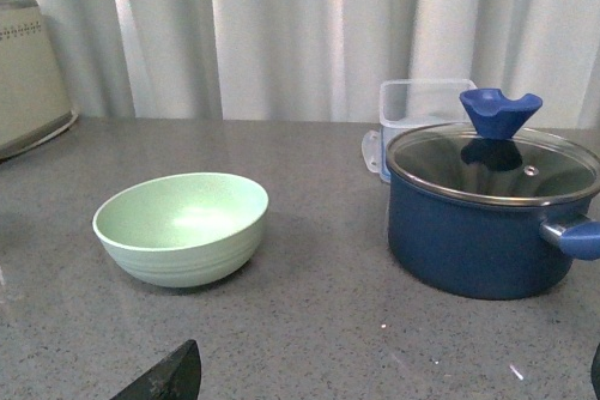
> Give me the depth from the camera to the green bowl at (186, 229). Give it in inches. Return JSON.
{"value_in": 17}
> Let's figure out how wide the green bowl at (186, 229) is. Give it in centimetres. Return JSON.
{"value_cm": 13}
